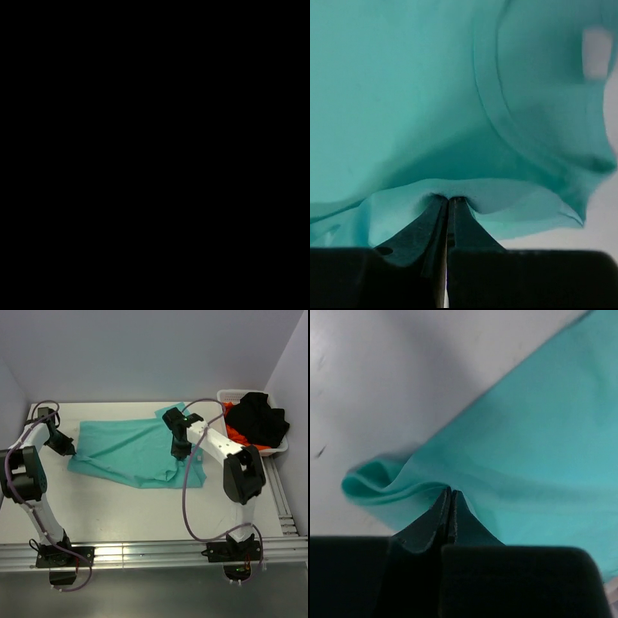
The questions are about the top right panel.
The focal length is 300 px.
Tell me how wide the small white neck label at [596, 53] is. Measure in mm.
18mm

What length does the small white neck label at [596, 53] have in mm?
33mm

